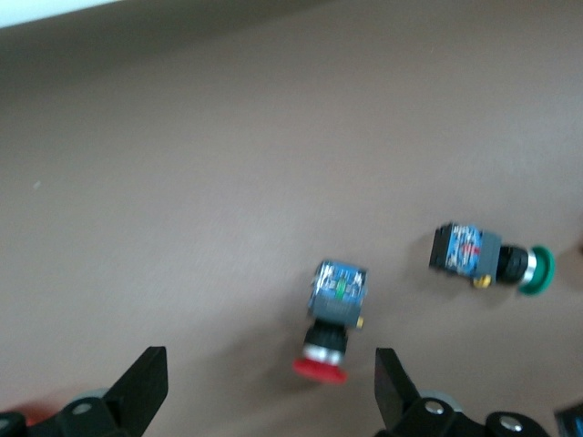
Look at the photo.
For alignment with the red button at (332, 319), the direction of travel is right.
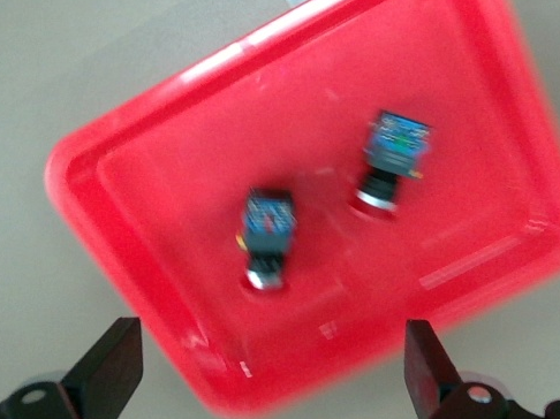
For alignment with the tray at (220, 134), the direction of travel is left.
